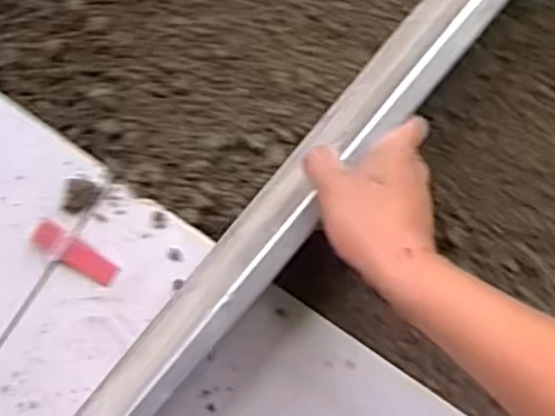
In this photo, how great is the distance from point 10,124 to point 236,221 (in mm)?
202

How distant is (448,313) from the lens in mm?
451

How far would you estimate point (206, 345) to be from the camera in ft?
1.682

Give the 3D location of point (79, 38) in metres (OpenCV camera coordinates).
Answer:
(-0.159, -0.136, 0.564)

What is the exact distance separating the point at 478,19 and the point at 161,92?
24.7 centimetres

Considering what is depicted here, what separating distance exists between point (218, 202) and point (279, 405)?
17.4 cm

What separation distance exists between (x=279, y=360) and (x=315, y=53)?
25.5 centimetres

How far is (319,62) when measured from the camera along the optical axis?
1.967ft

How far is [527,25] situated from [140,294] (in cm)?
38.7

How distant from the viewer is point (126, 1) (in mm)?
569

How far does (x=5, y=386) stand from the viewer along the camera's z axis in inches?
23.12

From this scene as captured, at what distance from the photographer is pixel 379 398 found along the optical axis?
1.981 ft

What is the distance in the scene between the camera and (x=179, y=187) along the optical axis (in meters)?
0.596

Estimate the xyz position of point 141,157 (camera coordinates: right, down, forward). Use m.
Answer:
(-0.111, -0.041, 0.582)

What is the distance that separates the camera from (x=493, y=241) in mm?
617

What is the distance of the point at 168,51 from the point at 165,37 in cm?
1.2

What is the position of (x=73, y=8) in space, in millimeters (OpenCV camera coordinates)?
(-158, -154, 544)

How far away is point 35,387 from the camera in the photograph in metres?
0.591
